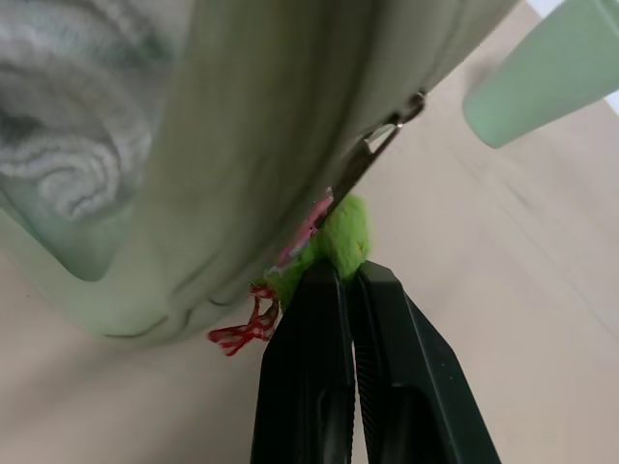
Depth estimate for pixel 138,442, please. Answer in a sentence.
From the viewpoint of this photo, pixel 138,442 is 11.5 centimeters away.
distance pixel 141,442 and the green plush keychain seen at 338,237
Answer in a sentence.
Measured in 3D, the distance from pixel 141,442 to the green plush keychain seen at 338,237 is 9.1 centimeters.
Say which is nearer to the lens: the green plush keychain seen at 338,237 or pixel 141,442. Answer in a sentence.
Of pixel 141,442 and the green plush keychain seen at 338,237, the one nearer the lens is the green plush keychain seen at 338,237.
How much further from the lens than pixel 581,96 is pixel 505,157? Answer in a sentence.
The depth gap between pixel 581,96 and the farther pixel 505,157 is 5.4 centimeters.
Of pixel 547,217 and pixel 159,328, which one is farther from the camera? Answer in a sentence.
Between pixel 159,328 and pixel 547,217, the more distant from the lens is pixel 547,217.
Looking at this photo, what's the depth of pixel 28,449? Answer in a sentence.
The camera depth at pixel 28,449 is 10.3 centimeters.
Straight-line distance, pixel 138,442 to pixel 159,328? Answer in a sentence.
distance from pixel 138,442 to pixel 159,328 is roughly 3.4 centimeters
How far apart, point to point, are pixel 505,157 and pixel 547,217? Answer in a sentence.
Going straight from pixel 505,157 to pixel 547,217 covers 6.1 centimeters.
